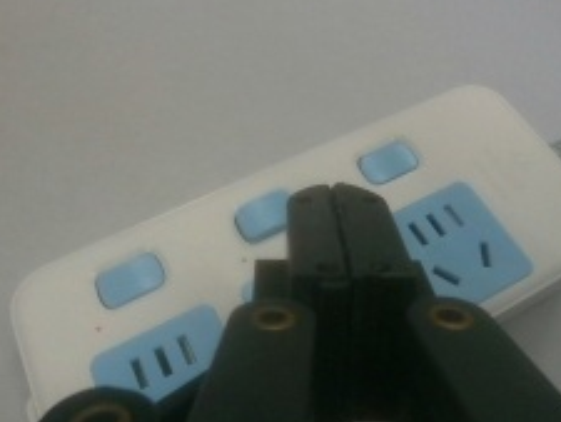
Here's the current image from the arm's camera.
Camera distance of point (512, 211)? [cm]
I'd estimate 16.0 centimetres.
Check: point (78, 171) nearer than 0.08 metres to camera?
No
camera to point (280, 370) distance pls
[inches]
I'd say 2.5 inches.
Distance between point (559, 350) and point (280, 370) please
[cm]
That's roughly 14.3 centimetres.
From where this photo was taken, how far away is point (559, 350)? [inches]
6.8 inches or so.
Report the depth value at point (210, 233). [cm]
Close to 15.6 centimetres.
